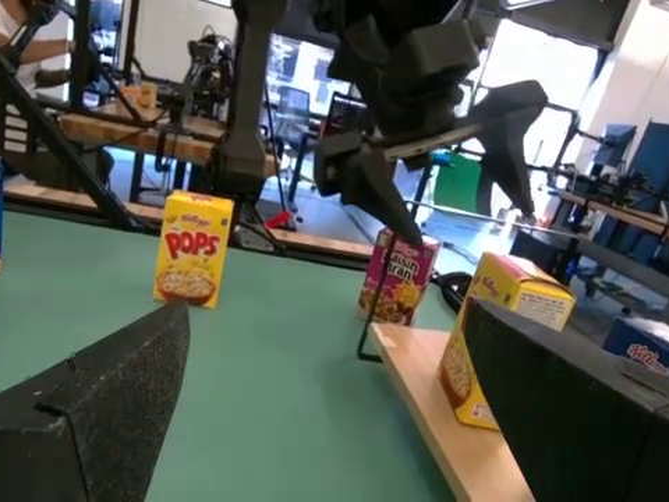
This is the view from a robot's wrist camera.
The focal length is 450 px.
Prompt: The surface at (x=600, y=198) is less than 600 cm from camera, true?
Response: Yes.

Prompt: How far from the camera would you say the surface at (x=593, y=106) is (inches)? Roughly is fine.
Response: 160 in from the camera.

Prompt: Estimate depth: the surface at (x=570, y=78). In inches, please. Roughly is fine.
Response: I'd say 162 in.

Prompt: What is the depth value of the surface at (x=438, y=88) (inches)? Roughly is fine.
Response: I'd estimate 13 in.

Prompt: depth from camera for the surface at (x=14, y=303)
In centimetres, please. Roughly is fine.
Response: The surface at (x=14, y=303) sits about 47 cm away.

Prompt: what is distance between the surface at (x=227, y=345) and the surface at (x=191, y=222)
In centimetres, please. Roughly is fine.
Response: Approximately 15 cm.

